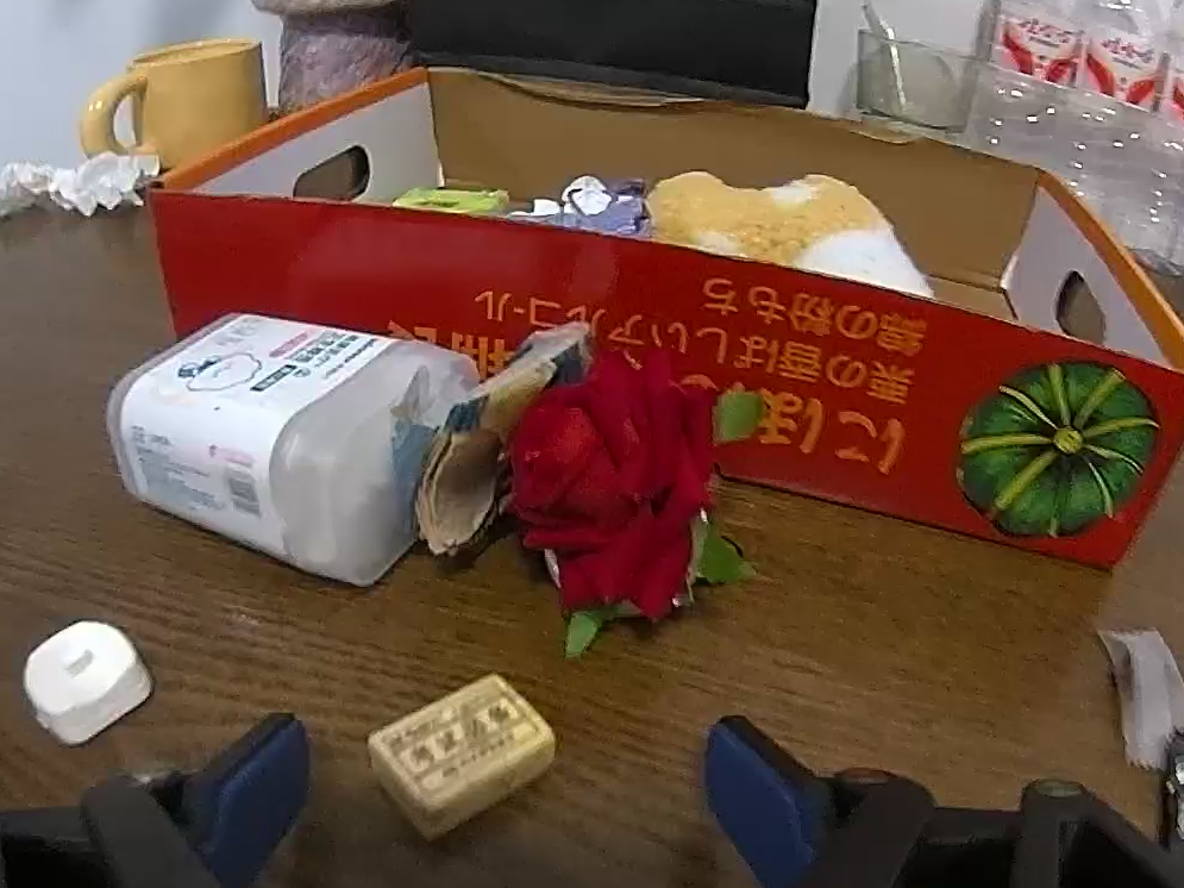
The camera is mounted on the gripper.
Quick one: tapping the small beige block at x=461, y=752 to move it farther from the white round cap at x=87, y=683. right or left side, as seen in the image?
left
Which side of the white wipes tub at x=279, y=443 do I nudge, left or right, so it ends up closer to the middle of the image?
left
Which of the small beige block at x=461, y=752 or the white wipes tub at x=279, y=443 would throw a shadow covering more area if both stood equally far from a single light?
the white wipes tub
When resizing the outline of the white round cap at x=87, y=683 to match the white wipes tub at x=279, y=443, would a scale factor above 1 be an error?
no
